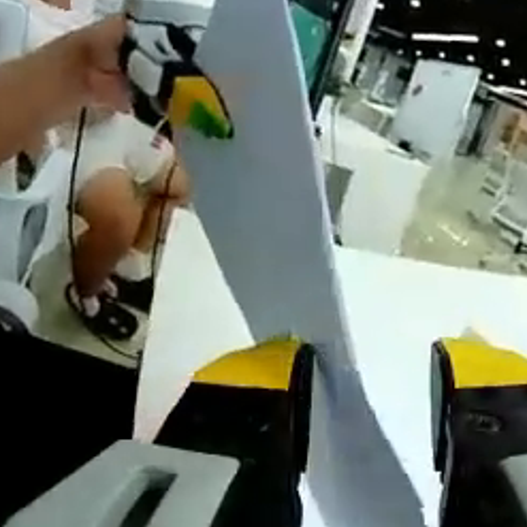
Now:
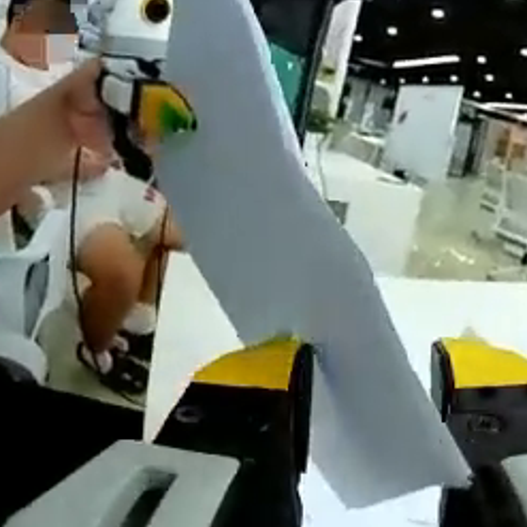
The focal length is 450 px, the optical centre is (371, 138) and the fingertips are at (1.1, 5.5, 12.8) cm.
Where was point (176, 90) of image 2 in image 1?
[211, 85]
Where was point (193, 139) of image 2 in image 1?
[226, 145]
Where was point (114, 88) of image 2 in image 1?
[141, 66]
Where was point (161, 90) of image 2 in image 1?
[194, 84]
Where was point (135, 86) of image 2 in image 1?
[166, 72]
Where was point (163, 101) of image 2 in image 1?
[196, 100]
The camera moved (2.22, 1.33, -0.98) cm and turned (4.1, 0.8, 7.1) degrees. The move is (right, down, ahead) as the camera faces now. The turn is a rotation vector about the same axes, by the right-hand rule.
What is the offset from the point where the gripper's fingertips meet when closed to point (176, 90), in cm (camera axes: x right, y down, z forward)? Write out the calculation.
In image 1: (211, 85)
Lens distortion: too large to triangulate
Depth by eye ≈ 27.2 cm
Right of the camera ≈ -12.7 cm
Down from the camera ≈ -3.1 cm
From the fingertips = (right, down, depth) − fingertips = (-12.7, -3.1, 27.2) − (1.1, 5.5, 12.8) = (-13.8, -8.6, 14.4) cm
Between the fingers? no
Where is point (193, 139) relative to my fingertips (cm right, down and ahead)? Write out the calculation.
In image 1: (226, 145)
Lens distortion: too large to triangulate
Depth by eye ≈ 25.4 cm
Right of the camera ≈ -10.6 cm
Down from the camera ≈ 0.1 cm
From the fingertips = (right, down, depth) − fingertips = (-10.6, 0.1, 25.4) − (1.1, 5.5, 12.8) = (-11.7, -5.4, 12.6) cm
Between the fingers? no
